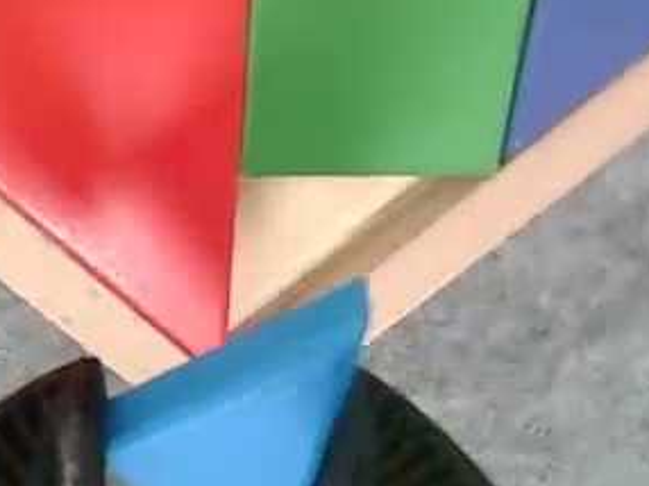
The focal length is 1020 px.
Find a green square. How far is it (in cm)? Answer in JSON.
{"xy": [393, 32], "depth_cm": 13.0}
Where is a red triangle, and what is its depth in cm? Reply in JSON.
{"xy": [32, 57], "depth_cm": 12.9}
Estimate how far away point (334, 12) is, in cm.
12.8
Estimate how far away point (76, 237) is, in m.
0.142
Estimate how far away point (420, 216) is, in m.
0.148
